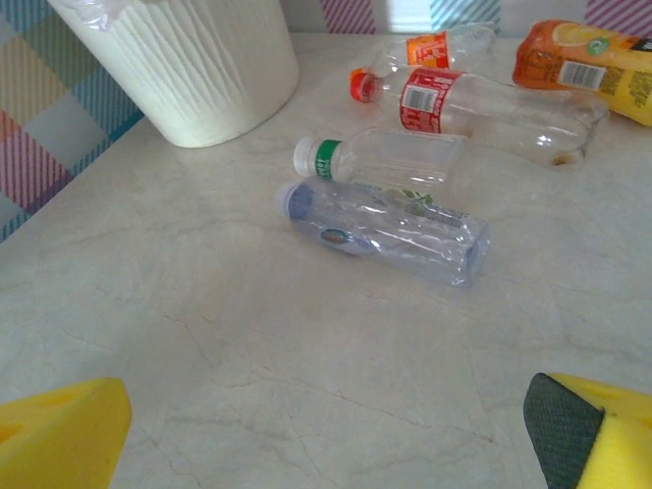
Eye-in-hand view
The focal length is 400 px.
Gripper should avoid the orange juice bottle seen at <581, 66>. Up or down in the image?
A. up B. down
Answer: B
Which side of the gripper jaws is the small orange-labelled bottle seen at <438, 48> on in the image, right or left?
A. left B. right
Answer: B
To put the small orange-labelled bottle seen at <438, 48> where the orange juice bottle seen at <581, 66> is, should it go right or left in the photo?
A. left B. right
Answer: B
